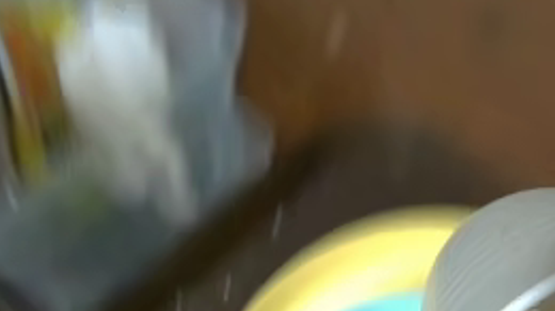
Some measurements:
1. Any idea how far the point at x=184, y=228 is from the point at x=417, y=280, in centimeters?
10.9
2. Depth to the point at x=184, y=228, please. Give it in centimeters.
32.8
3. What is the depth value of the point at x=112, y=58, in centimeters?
34.0
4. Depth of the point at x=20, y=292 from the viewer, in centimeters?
32.6
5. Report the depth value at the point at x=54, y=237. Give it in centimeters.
32.8
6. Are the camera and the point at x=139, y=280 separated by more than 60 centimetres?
Nope.
